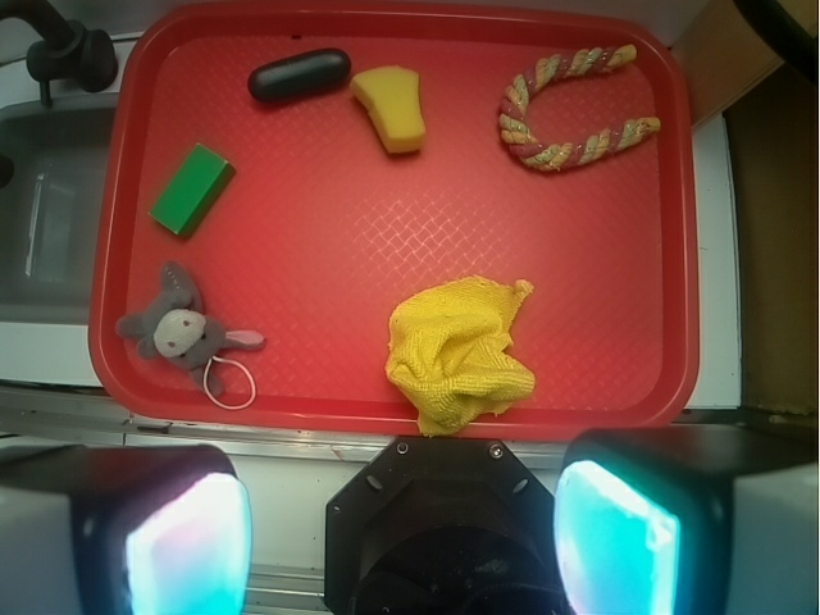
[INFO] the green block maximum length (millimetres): 62
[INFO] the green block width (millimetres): 33
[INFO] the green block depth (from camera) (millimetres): 289
